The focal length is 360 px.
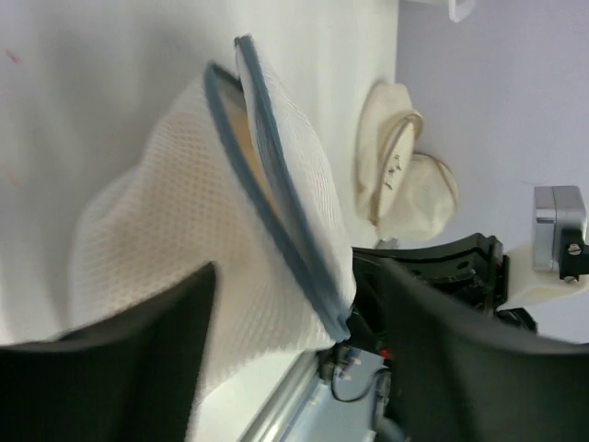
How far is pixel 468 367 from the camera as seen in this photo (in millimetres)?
67

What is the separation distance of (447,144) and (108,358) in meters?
0.709

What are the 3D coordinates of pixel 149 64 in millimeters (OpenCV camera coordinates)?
(-81, -85, 193)

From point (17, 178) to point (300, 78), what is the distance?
24.9cm

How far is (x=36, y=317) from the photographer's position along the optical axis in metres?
0.164

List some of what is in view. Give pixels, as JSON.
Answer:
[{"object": "bra", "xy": [245, 129]}]

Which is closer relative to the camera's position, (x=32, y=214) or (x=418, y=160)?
(x=32, y=214)

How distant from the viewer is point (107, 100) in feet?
0.579

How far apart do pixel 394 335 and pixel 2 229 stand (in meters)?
0.160

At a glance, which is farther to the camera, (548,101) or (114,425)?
(548,101)

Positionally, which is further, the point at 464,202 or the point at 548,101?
the point at 464,202

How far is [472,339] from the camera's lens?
0.071m

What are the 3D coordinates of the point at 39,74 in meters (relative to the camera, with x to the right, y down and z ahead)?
(-0.109, -0.062, 0.149)

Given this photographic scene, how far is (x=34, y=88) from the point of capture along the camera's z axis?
14.8 cm

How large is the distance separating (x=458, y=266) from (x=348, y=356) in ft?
1.348

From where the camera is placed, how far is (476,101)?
0.624m

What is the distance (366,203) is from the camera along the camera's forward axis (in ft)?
1.725

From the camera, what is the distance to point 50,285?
16.7 cm
